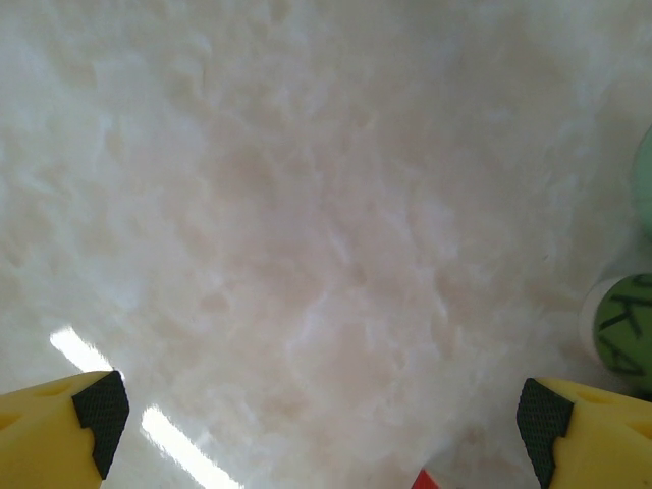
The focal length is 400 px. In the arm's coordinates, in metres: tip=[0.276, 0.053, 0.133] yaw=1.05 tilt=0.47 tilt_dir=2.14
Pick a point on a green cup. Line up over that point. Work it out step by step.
Green cup: at (621, 326)
Where the gripper would land: (269, 303)
Error right in the image ≈ 0.186 m
Error up in the image ≈ -0.013 m
Image right, in the arm's axes = (cos(yaw), sin(yaw)) = (cos(1.05), sin(1.05)) = (0.498, 0.867)
Image up, in the arm's axes = (-sin(yaw), cos(yaw)) = (-0.867, 0.498)
Move = error right × image right + error up × image up = 0.186 × (0.498, 0.867) + (-0.013) × (-0.867, 0.498) = (0.104, 0.155) m
Target = tip + move = (0.276, 0.053) + (0.104, 0.155) = (0.380, 0.208) m
Distance to move = √(0.104² + 0.155²) = 0.187 m
Lined up before moving (within 0.02 m)? 0.187 ≥ 0.02, so no
